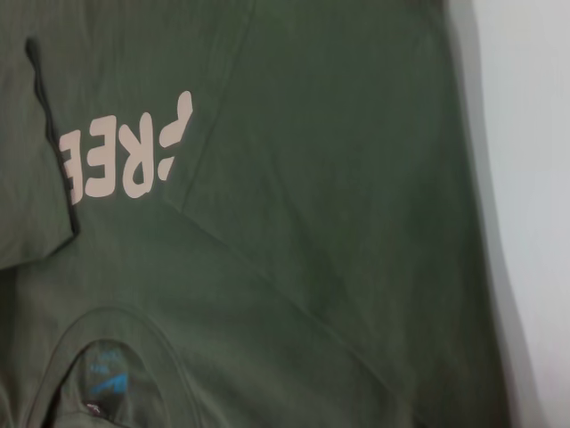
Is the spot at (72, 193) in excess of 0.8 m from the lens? No
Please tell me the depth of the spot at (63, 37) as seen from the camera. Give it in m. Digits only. 0.406
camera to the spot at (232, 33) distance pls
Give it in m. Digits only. 0.291
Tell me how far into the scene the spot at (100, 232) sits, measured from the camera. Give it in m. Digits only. 0.366
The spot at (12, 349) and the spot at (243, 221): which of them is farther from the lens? spot at (12, 349)
